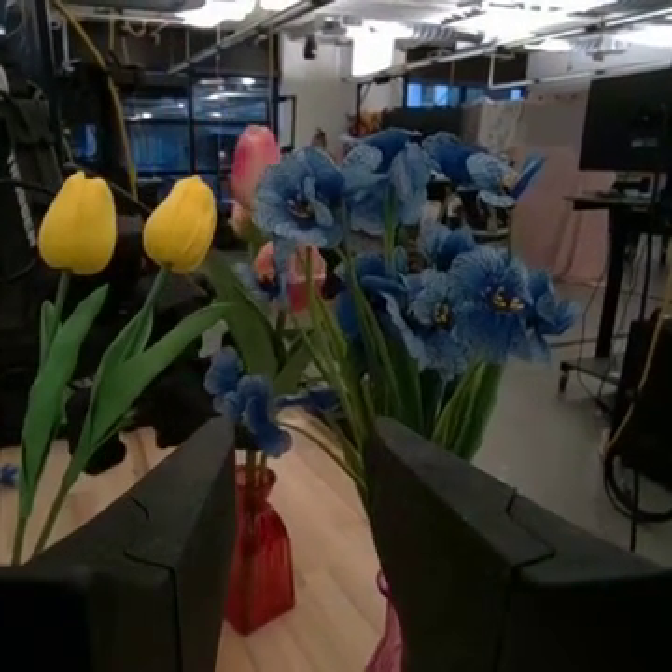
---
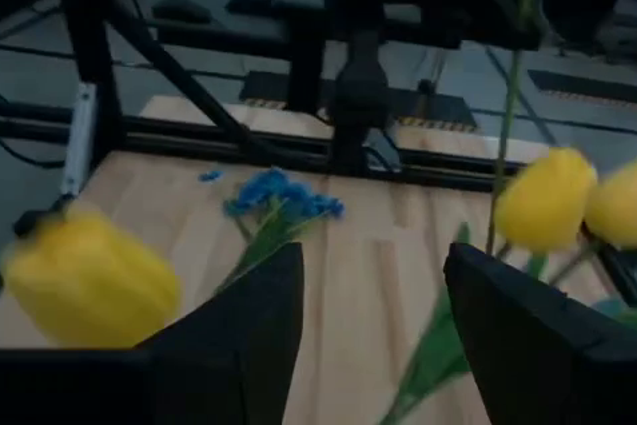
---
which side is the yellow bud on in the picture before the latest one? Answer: left
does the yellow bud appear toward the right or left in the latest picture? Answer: right
